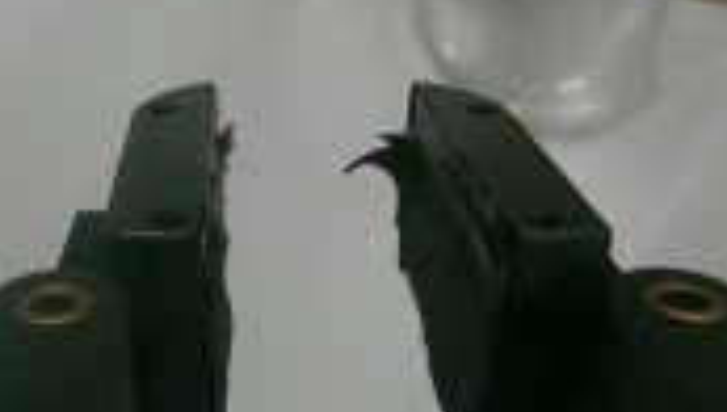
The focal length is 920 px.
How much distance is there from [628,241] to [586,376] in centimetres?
18.8

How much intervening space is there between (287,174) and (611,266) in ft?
0.54

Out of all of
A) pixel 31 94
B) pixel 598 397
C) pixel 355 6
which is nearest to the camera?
pixel 598 397

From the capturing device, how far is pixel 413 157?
10.4 cm

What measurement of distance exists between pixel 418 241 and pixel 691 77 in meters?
0.21

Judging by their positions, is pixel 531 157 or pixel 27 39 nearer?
pixel 531 157

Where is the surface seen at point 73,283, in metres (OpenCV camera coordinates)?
(-0.024, 0.007, 0.075)

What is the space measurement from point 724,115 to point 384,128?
10.7 cm

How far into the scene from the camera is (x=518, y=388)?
0.275ft

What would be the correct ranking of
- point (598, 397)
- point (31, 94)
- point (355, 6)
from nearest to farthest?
point (598, 397) < point (31, 94) < point (355, 6)

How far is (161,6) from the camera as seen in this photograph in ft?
0.81

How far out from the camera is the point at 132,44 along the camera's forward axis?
24.0 cm

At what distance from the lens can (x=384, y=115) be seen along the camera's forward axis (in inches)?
10.07

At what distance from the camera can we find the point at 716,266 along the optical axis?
0.882 feet

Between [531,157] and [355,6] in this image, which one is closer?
[531,157]

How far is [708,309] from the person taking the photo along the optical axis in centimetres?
7.8

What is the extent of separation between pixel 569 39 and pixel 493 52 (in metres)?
0.03

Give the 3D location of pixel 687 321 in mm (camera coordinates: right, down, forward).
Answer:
(25, 9, 75)

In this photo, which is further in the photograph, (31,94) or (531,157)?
(31,94)

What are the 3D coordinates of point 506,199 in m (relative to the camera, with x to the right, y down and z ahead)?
(0.013, -0.001, 0.086)

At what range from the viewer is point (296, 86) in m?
0.25

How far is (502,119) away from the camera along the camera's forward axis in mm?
102
